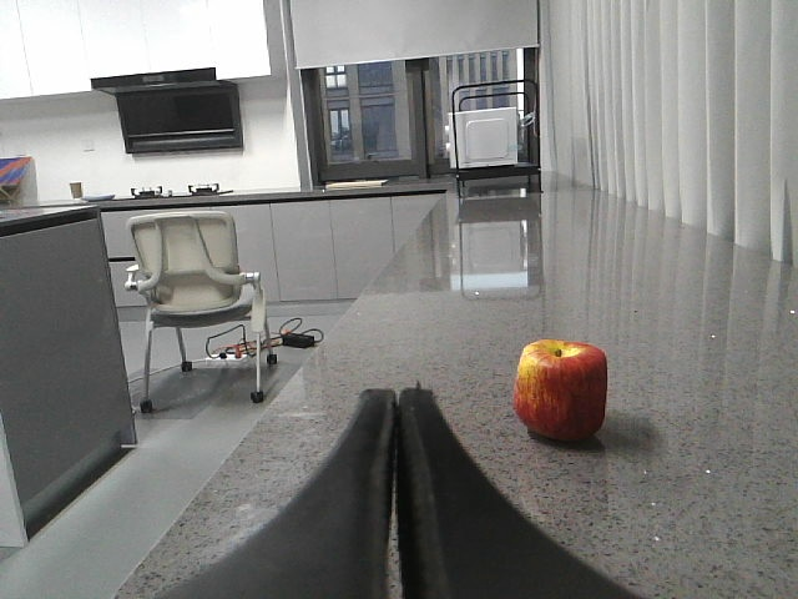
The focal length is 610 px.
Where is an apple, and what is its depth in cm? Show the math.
Location: (561, 391)
Edge pixels: (556, 440), (565, 341)
Size in the image = sqrt((565 - 556)**2 + (440 - 341)**2) = 99 px
Actual size ~ 7.1 cm
Depth = focal length * actual size / size in the image = 610 * 7.1 / 99 = 43.7 cm
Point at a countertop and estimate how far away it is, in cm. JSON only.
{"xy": [698, 501], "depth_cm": 35.5}
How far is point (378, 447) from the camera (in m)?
0.100
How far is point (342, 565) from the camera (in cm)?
6.8
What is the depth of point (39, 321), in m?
1.943
